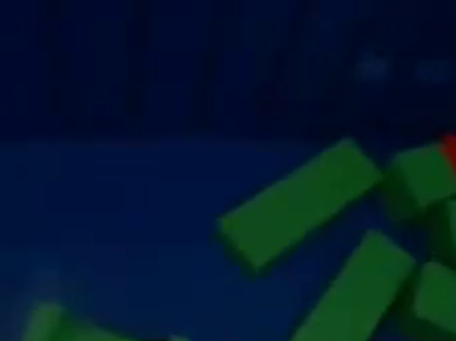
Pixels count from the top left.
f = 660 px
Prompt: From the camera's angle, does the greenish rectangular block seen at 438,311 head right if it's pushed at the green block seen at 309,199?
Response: no

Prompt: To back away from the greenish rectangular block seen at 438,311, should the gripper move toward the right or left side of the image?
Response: left

